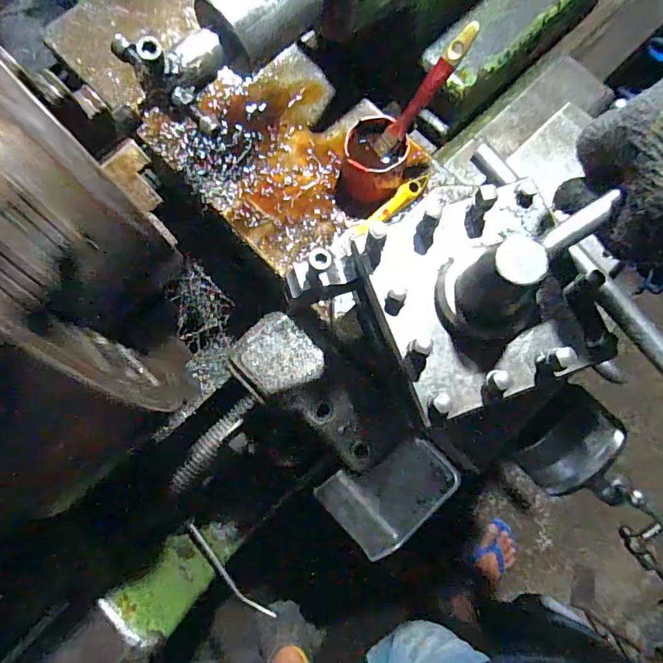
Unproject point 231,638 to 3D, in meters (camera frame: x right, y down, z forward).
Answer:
(-0.254, 0.780, 1.200)

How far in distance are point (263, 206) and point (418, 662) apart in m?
0.629

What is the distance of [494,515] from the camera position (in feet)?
4.082

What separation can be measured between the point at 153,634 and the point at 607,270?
1.952 ft

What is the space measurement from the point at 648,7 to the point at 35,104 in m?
0.838

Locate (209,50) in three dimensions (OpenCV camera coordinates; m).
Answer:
(-0.099, -0.227, 0.381)

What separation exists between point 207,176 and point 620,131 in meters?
0.395

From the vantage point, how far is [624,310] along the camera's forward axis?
1.299 ft

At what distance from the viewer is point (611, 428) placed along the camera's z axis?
0.474 metres

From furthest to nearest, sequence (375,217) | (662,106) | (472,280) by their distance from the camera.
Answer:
1. (375,217)
2. (472,280)
3. (662,106)

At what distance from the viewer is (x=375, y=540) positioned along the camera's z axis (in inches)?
20.61

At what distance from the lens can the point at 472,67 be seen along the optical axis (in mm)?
551

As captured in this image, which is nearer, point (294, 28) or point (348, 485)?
point (294, 28)

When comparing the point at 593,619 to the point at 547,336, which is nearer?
the point at 547,336

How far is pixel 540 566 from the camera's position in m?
1.264

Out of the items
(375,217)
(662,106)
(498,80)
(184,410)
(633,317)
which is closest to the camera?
(662,106)

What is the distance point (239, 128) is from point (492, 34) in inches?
12.76

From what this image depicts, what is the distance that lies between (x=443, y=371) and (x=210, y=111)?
40.6 centimetres

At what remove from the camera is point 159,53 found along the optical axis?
13.57 inches

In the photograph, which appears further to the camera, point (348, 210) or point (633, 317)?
point (348, 210)

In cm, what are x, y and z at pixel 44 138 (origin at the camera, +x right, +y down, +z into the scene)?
(-16.4, -11.1, 27.0)

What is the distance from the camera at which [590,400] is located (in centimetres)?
47.8

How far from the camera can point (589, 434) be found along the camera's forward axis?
0.470 m
